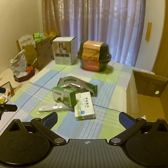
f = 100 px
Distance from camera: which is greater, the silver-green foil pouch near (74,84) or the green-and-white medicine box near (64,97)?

The silver-green foil pouch is the farther one.

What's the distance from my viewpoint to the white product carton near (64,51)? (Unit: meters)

Estimated at 0.598 m.

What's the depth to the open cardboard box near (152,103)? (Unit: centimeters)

Maybe 38.2 cm.

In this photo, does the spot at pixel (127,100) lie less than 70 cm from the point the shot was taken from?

Yes.

